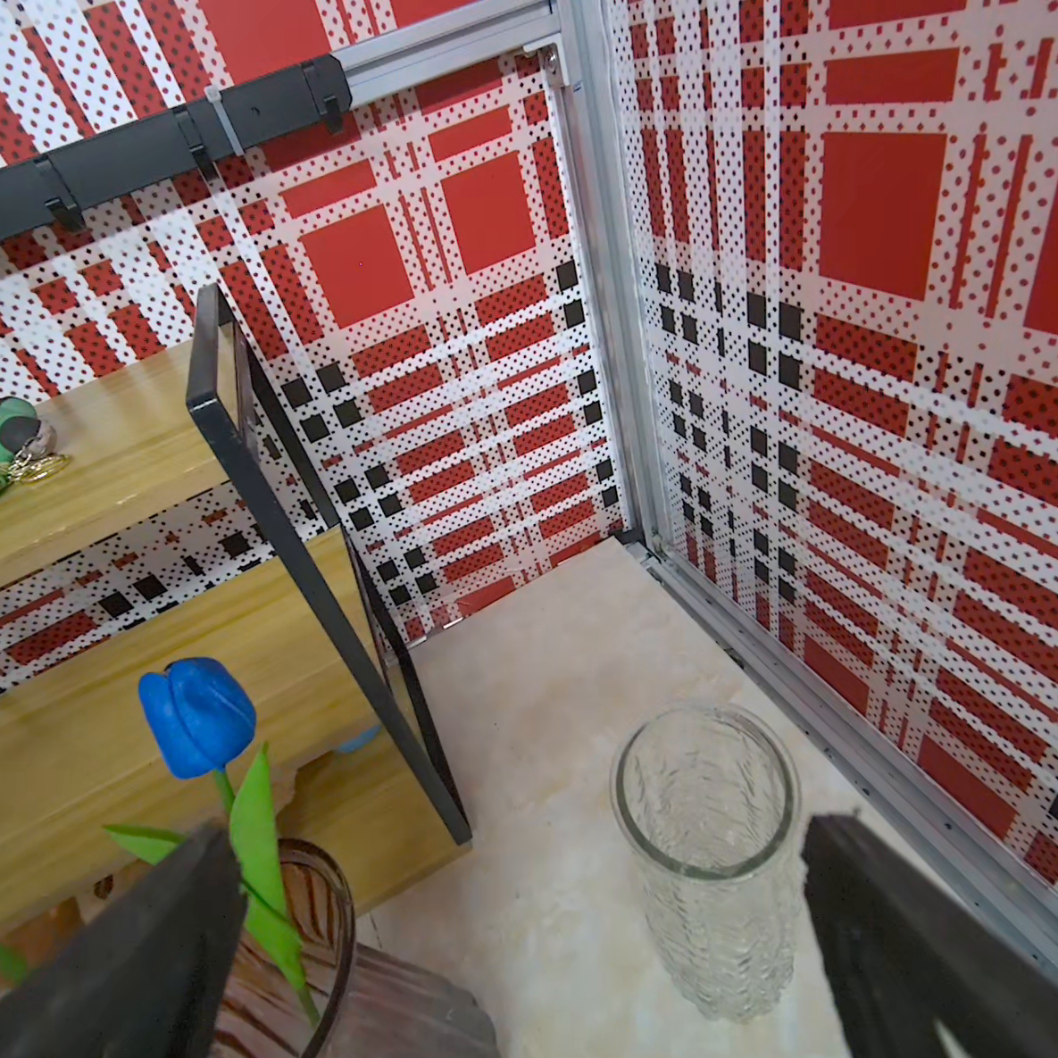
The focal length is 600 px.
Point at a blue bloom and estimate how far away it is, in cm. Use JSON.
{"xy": [200, 712], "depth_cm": 22.1}
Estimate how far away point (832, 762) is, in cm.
47.8
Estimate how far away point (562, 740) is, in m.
0.514
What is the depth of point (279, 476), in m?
0.541
